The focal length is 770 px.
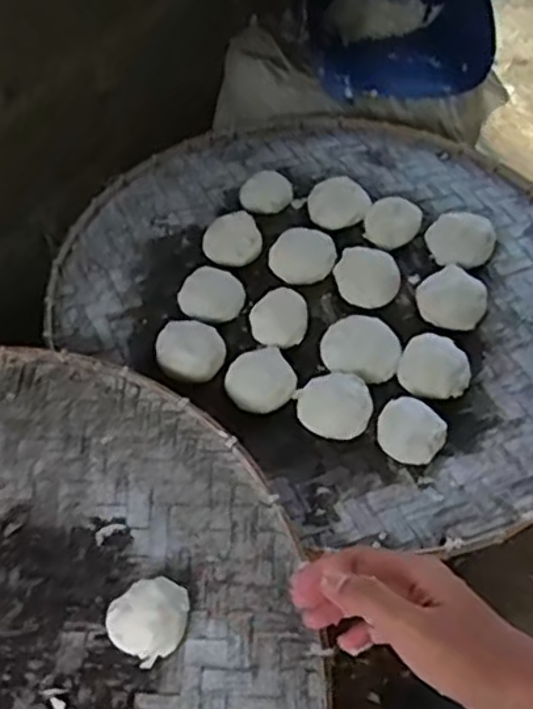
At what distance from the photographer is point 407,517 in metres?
0.826

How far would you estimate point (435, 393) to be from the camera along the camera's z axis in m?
0.919

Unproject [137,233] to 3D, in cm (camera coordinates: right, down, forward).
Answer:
(-18.0, -16.8, 107.2)

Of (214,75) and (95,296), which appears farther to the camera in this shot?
(214,75)

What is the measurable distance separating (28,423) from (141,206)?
1.274ft

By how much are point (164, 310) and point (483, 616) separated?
64.8 cm

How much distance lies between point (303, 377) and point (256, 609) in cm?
29.0

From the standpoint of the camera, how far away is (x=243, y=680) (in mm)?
701

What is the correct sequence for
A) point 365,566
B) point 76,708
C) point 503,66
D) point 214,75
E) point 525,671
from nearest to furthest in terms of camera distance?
point 525,671
point 365,566
point 76,708
point 214,75
point 503,66

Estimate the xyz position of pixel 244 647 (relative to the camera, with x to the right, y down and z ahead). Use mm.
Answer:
(-20, 279, 717)

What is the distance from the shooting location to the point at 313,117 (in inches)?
49.41

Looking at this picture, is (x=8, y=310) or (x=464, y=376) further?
(x=8, y=310)

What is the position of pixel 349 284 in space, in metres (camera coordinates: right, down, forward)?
(0.107, -0.090, 1.010)

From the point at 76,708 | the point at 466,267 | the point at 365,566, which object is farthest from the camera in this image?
the point at 466,267

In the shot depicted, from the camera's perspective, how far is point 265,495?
0.794 metres

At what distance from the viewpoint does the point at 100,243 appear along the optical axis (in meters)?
1.058

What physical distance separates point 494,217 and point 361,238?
0.198m

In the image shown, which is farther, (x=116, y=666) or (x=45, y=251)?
(x=45, y=251)

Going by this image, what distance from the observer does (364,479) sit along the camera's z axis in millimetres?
853

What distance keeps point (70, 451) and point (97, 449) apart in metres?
0.030

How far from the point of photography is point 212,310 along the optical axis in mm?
965

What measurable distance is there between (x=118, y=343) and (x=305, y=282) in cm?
25.8

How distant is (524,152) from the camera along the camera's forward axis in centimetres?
246.0
